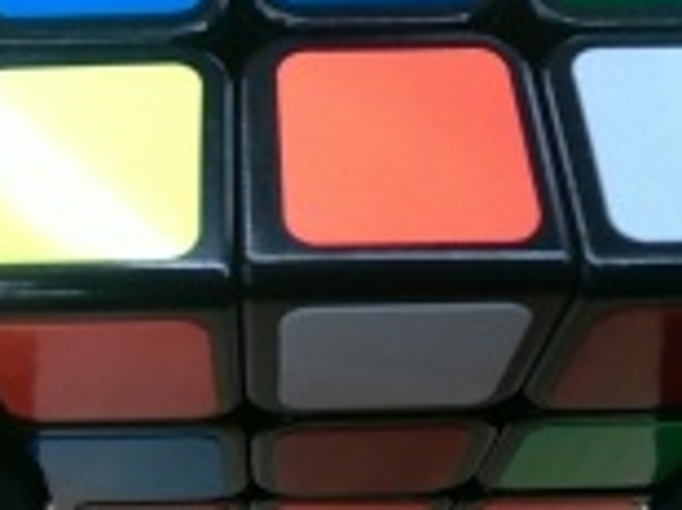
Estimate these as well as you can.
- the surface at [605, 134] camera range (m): 0.06
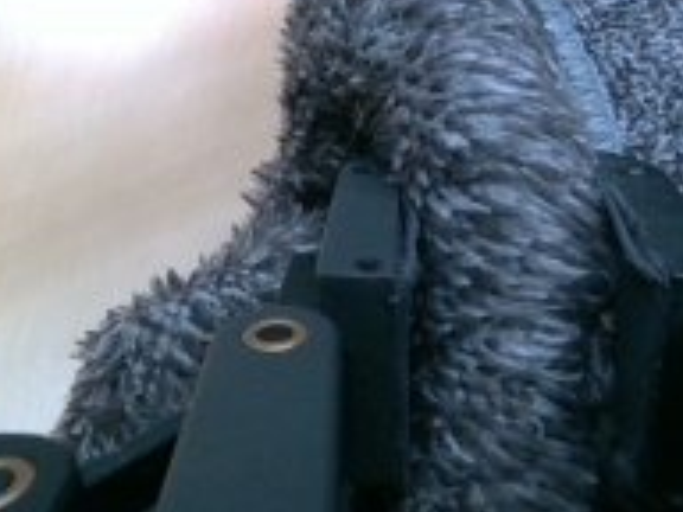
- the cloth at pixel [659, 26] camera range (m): 0.10
